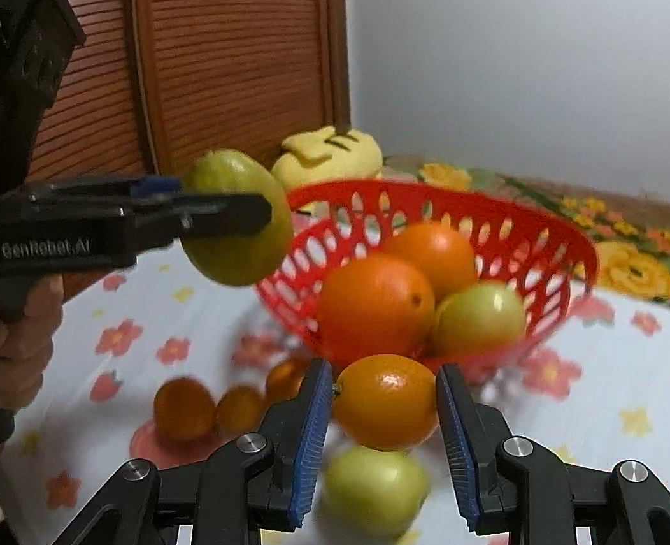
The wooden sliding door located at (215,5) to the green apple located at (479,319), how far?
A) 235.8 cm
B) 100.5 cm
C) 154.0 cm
B)
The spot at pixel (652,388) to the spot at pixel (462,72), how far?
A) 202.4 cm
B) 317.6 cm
A)
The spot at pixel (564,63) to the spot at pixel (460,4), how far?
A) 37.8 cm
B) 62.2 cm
B)
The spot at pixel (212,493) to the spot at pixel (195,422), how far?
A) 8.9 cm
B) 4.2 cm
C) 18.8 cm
C)
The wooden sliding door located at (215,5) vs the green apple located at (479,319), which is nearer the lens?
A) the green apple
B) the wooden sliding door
A)
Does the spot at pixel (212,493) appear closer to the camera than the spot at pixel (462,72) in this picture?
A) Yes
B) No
A)
